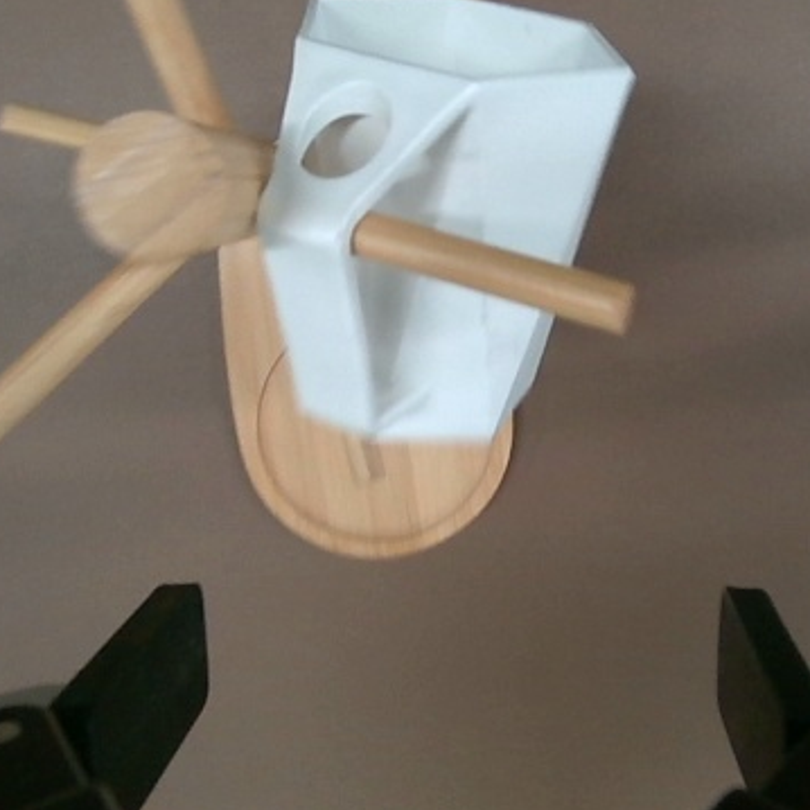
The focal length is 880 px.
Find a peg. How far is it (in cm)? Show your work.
Pixel: (488, 267)
Opposite edges: (355, 229), (632, 312)
Size in pixels = sqrt((632 - 355)^2 + (312 - 229)^2) = 289 px
Physical size: about 5.5 cm
Depth = focal length * physical size / size in pixels = 880 * 5.5 / 289 = 16.7 cm
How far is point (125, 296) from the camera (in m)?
0.190
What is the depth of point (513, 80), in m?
0.174
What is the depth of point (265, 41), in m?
0.420
